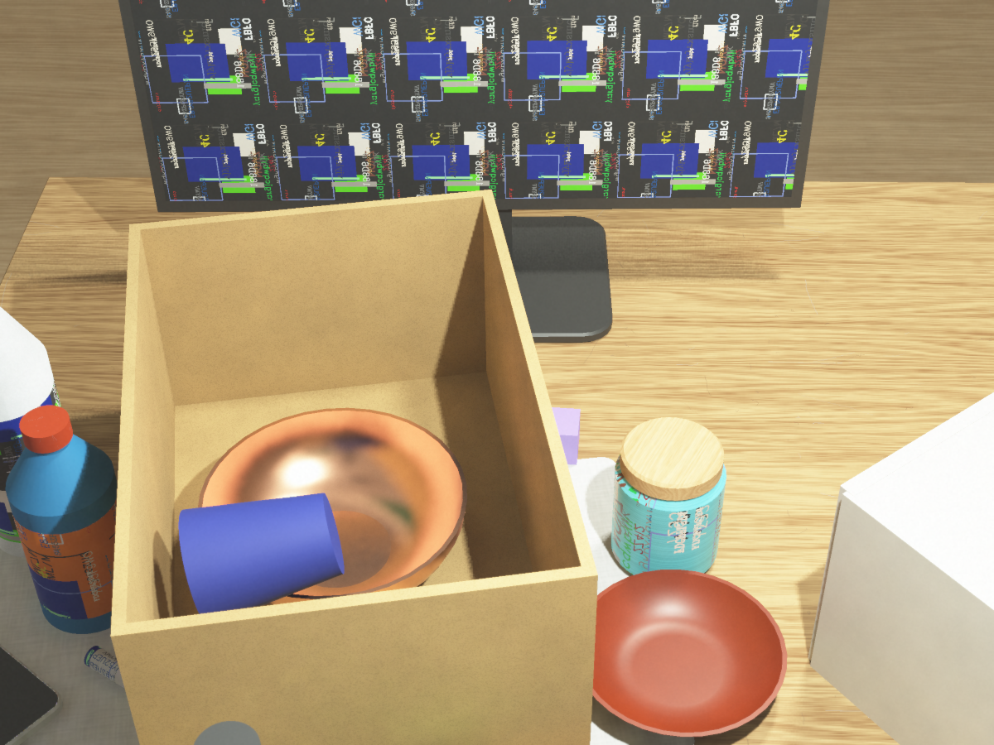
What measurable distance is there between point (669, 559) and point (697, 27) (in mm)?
407

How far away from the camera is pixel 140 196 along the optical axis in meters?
1.423

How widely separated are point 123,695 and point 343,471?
227mm

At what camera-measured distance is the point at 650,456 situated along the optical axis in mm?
1009

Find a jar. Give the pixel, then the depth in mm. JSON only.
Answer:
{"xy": [668, 497], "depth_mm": 995}

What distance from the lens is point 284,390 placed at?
1200 millimetres

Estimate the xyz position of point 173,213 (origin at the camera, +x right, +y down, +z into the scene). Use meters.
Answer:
(-0.295, -0.145, 1.402)

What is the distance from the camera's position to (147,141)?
1.223 metres

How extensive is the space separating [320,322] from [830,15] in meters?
2.422

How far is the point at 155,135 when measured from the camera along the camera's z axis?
3.999 ft

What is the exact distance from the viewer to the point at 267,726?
87.2cm

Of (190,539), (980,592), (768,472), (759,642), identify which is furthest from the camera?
(768,472)

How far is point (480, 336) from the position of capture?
3.923 feet

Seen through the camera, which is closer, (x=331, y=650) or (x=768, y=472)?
(x=331, y=650)

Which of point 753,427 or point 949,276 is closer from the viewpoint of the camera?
point 753,427

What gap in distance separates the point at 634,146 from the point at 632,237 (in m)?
0.153

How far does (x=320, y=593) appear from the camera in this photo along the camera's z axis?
1039mm

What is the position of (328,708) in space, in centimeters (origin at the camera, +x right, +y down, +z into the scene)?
(-9.5, 19.0, 87.0)

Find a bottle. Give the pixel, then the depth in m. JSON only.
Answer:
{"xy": [65, 521], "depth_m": 0.956}
